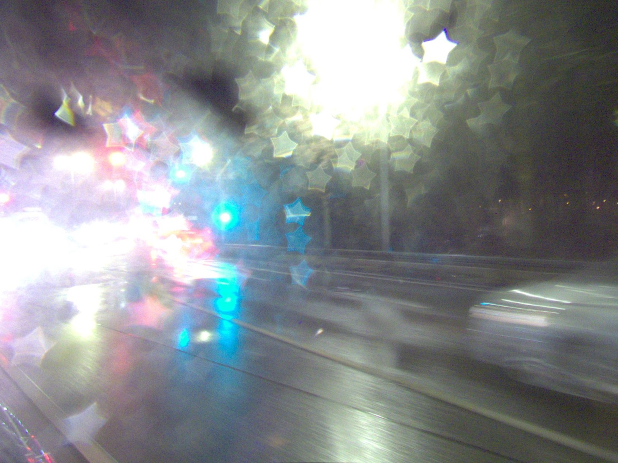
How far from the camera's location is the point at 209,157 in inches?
1121

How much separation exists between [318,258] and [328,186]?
591cm

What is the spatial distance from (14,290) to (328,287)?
948cm

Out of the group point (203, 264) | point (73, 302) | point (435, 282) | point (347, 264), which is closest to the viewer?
point (73, 302)

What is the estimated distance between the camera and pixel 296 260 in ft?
59.1

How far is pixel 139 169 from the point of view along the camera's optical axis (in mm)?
24666

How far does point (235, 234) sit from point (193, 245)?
44.7ft

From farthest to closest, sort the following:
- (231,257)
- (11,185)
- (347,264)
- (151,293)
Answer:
(11,185)
(231,257)
(347,264)
(151,293)

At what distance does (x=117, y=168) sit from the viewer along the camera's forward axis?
23.9 m

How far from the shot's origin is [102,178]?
1262cm

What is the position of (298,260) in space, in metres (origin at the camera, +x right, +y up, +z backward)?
(-0.46, -1.29, -17.84)

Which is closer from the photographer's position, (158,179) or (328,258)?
(328,258)

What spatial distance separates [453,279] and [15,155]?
133ft

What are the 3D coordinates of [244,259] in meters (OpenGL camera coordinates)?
(-3.66, -1.55, -21.98)

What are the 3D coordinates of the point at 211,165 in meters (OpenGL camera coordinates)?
(-6.63, 4.40, -26.41)

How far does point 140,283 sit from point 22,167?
32.8 metres

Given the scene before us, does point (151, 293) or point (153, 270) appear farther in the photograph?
point (153, 270)

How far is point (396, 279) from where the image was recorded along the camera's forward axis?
40.6 ft

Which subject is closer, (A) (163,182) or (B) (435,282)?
(B) (435,282)

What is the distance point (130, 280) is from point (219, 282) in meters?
3.54

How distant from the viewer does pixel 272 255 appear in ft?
66.5

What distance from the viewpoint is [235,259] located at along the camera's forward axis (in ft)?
74.4

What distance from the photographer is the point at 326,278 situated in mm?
13127
